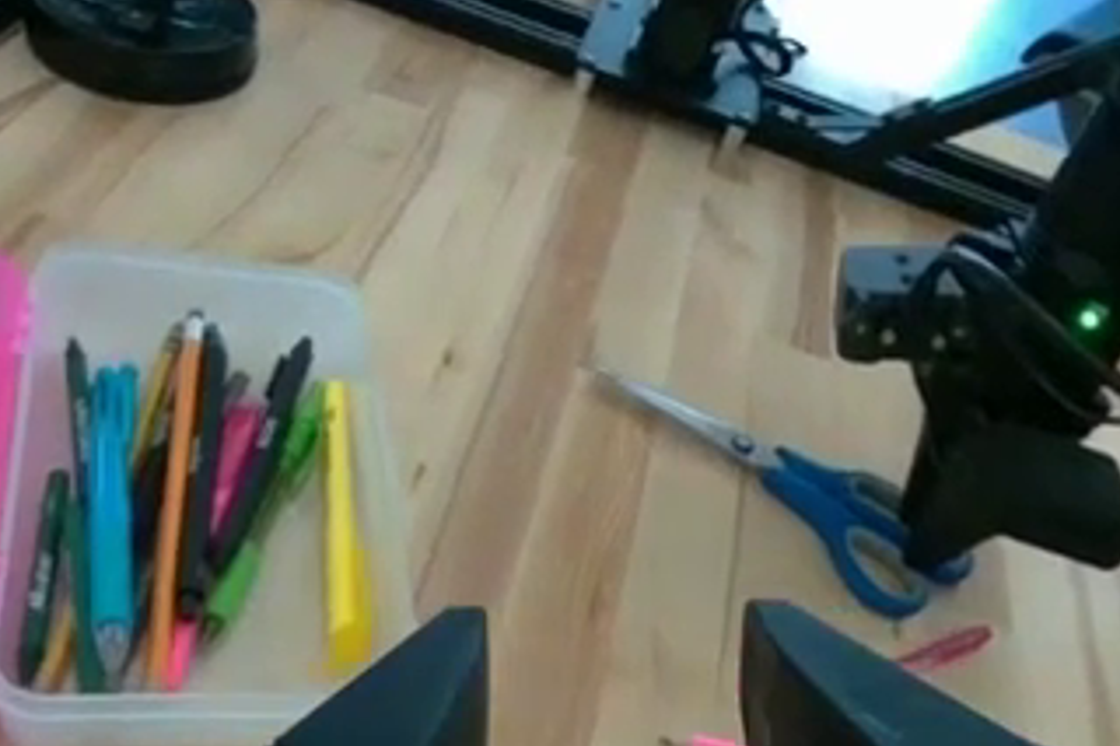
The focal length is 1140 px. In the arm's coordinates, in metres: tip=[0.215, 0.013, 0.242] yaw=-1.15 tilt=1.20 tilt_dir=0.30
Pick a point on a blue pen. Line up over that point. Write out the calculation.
Blue pen: pixel (117, 380)
Spot straight below the gripper: below the image
Offset right in the image ≈ -0.108 m
Offset up in the image ≈ 0.278 m
Image right, in the arm's axes = (cos(yaw), sin(yaw)) = (cos(-1.15), sin(-1.15)) = (0.408, -0.913)
Image up, in the arm's axes = (-sin(yaw), cos(yaw)) = (0.913, 0.408)
Move = offset right × image right + offset up × image up = -0.108 × (0.408, -0.913) + 0.278 × (0.913, 0.408) = (0.210, 0.212) m
New position = tip + move = (0.215, 0.013) + (0.210, 0.212) = (0.425, 0.225) m
Length of the move = √(0.210² + 0.212²) = 0.298 m
Lined up already (within 0.02 m)? 0.298 ≥ 0.02, so no
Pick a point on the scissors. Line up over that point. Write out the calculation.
Scissors: pixel (841, 502)
Spot straight below the gripper: below the image
Offset right in the image ≈ 0.209 m
Offset up in the image ≈ 0.304 m
Image right, in the arm's axes = (cos(yaw), sin(yaw)) = (cos(-1.15), sin(-1.15)) = (0.408, -0.913)
Image up, in the arm's axes = (-sin(yaw), cos(yaw)) = (0.913, 0.408)
Move = offset right × image right + offset up × image up = 0.209 × (0.408, -0.913) + 0.304 × (0.913, 0.408) = (0.363, -0.067) m
New position = tip + move = (0.215, 0.013) + (0.363, -0.067) = (0.578, -0.054) m
Length of the move = √(0.363² + (-0.067)²) = 0.369 m
Lined up already (within 0.02 m)? 0.369 ≥ 0.02, so no
